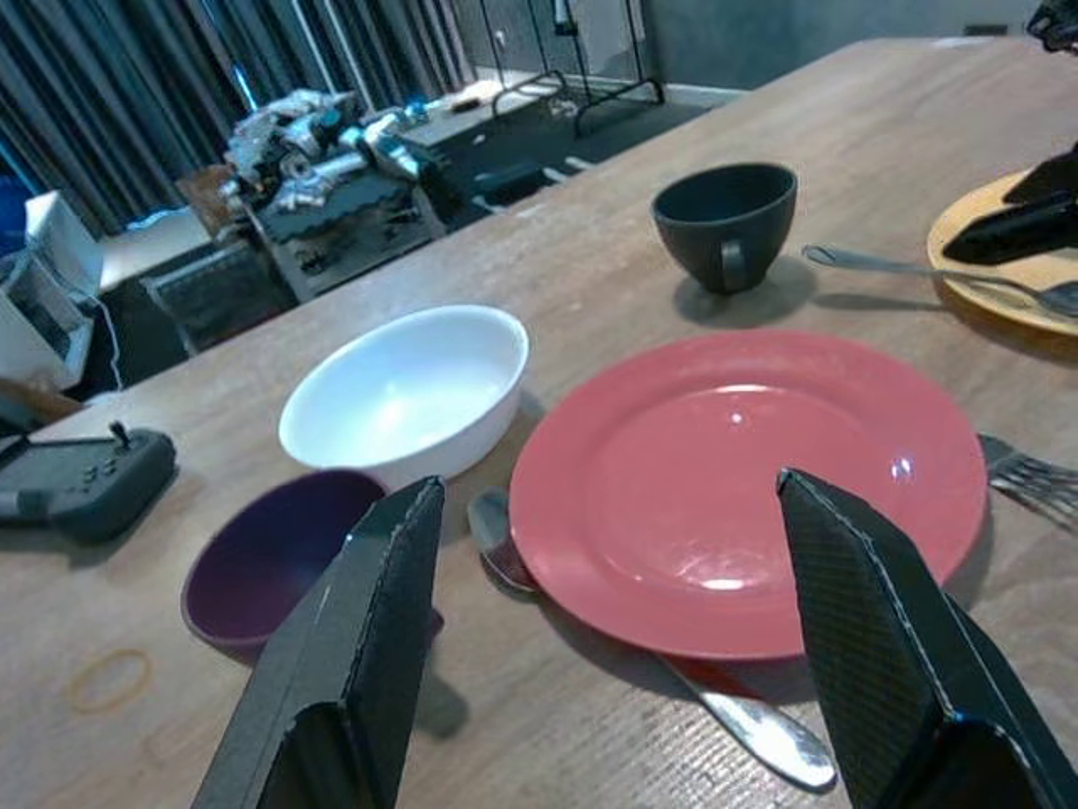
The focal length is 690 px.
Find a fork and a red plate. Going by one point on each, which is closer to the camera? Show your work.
Fork: pixel (1046, 487), depth: about 28.7 cm
Red plate: pixel (645, 514), depth: about 33.5 cm
Comparison: 28.7 < 33.5
Closer: fork
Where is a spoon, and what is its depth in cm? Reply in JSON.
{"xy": [765, 732], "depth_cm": 24.1}
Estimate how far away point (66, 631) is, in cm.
40.0
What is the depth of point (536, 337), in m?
0.514
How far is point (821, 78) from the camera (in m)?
0.815
